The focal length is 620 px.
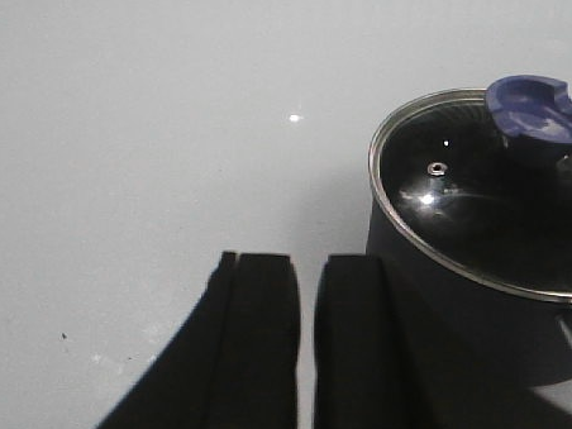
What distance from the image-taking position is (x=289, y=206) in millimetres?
450

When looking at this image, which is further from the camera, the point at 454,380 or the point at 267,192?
the point at 267,192

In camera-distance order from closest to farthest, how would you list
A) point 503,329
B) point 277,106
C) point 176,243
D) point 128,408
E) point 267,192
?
point 128,408 → point 503,329 → point 176,243 → point 267,192 → point 277,106

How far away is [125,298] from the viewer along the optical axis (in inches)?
15.60

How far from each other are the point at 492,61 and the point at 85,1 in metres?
0.445

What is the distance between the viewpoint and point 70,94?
1.821 ft

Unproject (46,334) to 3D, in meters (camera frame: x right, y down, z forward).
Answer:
(-0.138, 0.069, 0.377)

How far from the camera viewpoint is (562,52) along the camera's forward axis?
0.623 meters

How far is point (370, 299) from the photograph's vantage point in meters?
0.102

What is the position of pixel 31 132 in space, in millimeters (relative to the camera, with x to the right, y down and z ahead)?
(-208, -68, 515)

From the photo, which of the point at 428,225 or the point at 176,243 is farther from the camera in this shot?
the point at 176,243

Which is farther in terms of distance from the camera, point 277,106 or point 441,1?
point 441,1

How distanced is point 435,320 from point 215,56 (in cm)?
55.1

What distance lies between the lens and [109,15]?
66.0cm

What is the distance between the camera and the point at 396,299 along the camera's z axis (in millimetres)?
98

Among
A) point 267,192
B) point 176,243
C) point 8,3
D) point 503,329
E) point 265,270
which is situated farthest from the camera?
point 8,3

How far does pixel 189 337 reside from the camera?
90 millimetres

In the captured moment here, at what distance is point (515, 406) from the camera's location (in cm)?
7.2

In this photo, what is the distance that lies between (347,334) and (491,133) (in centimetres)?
28.2

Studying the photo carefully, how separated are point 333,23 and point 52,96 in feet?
0.979

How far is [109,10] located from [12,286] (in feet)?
1.238

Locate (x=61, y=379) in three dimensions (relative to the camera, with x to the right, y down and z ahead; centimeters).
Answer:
(-12.2, 8.8, 35.7)

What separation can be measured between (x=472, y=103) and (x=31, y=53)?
0.430 meters
